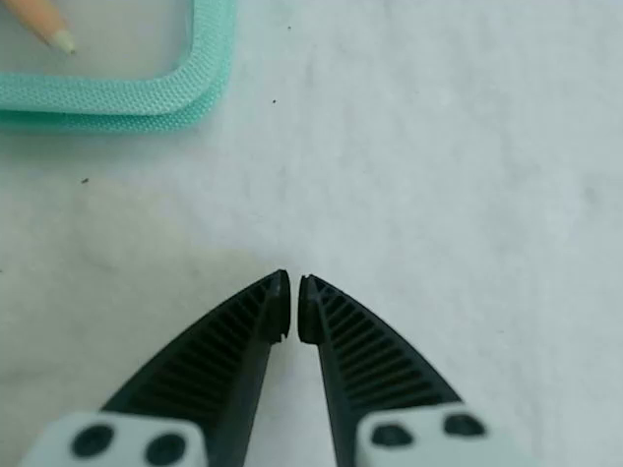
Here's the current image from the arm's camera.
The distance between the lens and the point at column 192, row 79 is 15.4 centimetres.
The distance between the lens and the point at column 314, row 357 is 15.6 centimetres.
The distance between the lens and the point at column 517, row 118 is 16.4 centimetres.
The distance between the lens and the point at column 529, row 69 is 16.5 centimetres.
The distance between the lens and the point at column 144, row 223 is 15.9 centimetres.
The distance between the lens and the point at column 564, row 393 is 15.6 centimetres.
